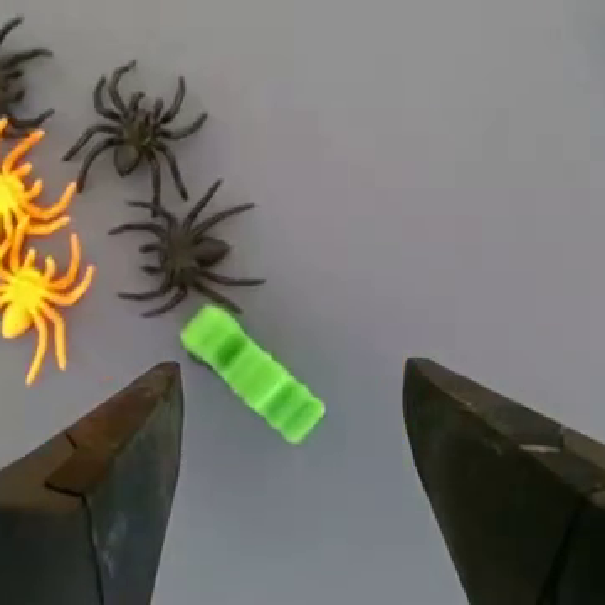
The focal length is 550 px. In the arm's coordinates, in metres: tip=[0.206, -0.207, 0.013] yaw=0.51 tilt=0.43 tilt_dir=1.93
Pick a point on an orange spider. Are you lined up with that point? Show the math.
Orange spider: at (29, 291)
Where the gripper would land: (288, 393)
Offset right in the image ≈ -0.057 m
Offset up in the image ≈ 0.021 m
Image right, in the arm's axes = (cos(yaw), sin(yaw)) = (cos(0.51), sin(0.51)) = (0.873, 0.488)
Image up, in the arm's axes = (-sin(yaw), cos(yaw)) = (-0.488, 0.873)
Move = offset right * image right + offset up * image up = -0.057 * (0.873, 0.488) + 0.021 * (-0.488, 0.873) = (-0.060, -0.009) m
Target = tip + move = (0.206, -0.207) + (-0.060, -0.009) = (0.146, -0.216) m
Length of the move = sqrt((-0.060)^2 + (-0.009)^2) = 0.061 m
Lined up (within 0.02 m)? 0.061 >= 0.02, so no
